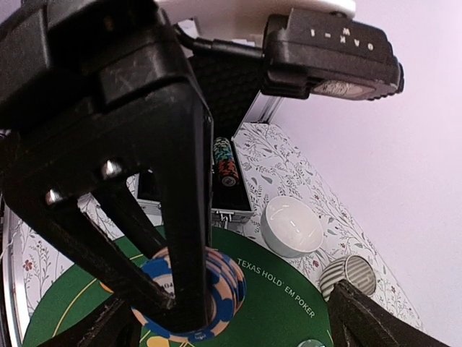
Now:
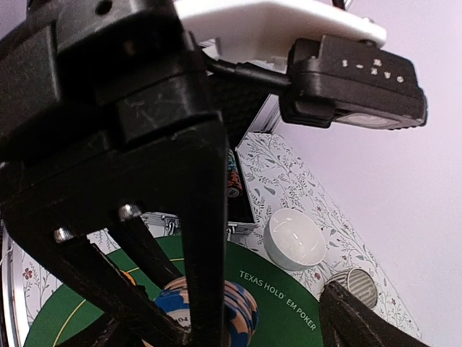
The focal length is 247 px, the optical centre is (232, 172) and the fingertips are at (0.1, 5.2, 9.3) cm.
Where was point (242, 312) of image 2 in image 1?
[226, 278]
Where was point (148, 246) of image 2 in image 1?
[138, 219]
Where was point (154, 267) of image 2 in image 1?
[143, 239]
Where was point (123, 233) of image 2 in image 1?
[113, 207]
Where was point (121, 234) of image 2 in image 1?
[112, 207]
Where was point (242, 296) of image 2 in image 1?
[228, 264]
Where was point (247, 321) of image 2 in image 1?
[231, 288]
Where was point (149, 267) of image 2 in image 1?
[138, 239]
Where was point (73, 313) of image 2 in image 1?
[73, 303]
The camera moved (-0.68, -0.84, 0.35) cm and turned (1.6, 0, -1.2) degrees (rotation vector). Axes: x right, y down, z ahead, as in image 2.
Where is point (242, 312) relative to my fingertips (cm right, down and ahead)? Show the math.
Same point in image 1: (226, 278)
Lens distortion: too large to triangulate
Depth by eye: about 7.6 cm
Right of the camera: about 0.4 cm
Down from the camera: about 4.8 cm
Offset = (right, down, depth) - fingertips = (0.4, 4.8, 7.6) - (0.1, 5.2, 9.3) = (0.3, -0.4, -1.7) cm
Is that point where the fingertips would close? maybe
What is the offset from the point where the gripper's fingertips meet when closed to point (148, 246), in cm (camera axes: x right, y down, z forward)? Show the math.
Same point in image 1: (138, 219)
Lens distortion: too large to triangulate
Depth by eye: about 9.8 cm
Right of the camera: about -3.6 cm
Down from the camera: about 3.1 cm
Offset = (right, down, depth) - fingertips = (-3.6, 3.1, 9.8) - (0.1, 5.2, 9.3) = (-3.7, -2.1, 0.5) cm
Is that point where the fingertips would close? no
